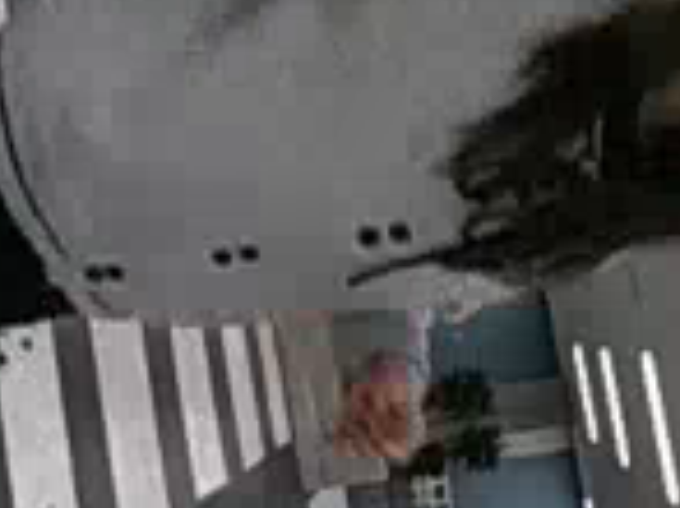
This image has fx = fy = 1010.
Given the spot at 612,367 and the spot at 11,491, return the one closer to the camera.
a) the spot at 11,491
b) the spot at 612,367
a
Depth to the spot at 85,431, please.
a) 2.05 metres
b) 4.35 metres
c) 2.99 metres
c
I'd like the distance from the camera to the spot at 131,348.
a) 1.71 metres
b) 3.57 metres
b
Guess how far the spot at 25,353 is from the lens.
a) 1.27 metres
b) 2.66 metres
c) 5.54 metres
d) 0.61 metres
b
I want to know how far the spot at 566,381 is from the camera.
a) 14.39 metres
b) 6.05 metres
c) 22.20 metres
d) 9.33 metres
a
